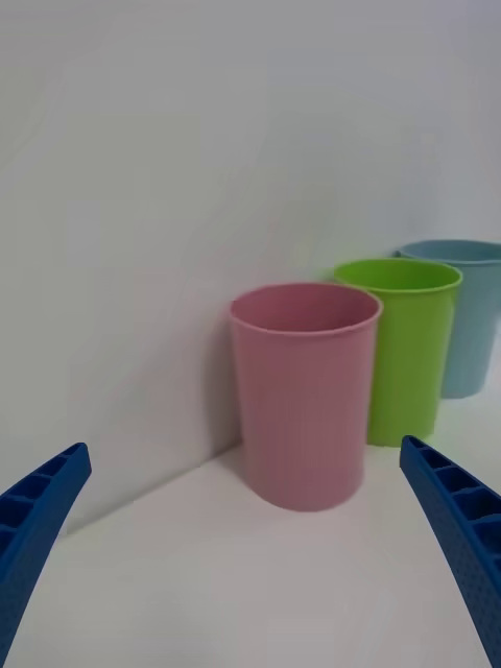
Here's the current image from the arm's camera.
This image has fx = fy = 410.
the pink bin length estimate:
10.5in.
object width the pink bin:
5.5in.
